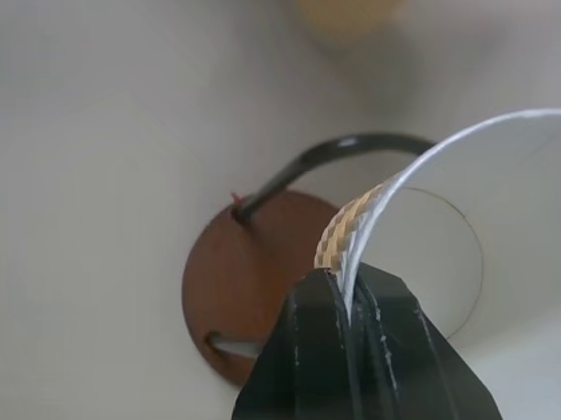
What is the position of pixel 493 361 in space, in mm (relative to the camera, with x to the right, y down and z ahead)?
(58, 41, 140)

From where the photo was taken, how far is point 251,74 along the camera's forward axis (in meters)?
0.29

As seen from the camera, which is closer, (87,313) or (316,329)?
(316,329)

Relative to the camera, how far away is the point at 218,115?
0.28m

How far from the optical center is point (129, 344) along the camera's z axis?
0.811 feet

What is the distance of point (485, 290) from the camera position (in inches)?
5.85

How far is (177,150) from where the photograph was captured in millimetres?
274

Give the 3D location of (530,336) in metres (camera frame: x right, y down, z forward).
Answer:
(0.063, 0.032, 0.129)

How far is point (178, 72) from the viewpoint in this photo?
0.28 meters

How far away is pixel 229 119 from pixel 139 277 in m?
0.10

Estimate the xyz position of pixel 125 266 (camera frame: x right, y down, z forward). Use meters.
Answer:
(-0.075, 0.028, 0.254)

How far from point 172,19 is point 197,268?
13.7 cm

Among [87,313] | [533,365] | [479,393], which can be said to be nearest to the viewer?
[479,393]

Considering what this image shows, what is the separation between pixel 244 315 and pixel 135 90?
0.13 meters

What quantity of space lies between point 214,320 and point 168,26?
6.27 inches

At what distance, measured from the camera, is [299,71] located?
0.30 metres

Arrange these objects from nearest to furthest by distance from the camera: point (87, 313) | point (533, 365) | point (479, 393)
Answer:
point (479, 393) → point (533, 365) → point (87, 313)

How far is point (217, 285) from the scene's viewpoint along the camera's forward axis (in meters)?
0.26

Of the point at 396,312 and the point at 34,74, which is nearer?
the point at 396,312

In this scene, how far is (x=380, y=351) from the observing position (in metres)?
0.07

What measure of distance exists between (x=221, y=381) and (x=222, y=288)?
0.05 m

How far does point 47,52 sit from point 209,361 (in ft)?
0.58

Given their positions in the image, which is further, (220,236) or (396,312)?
(220,236)
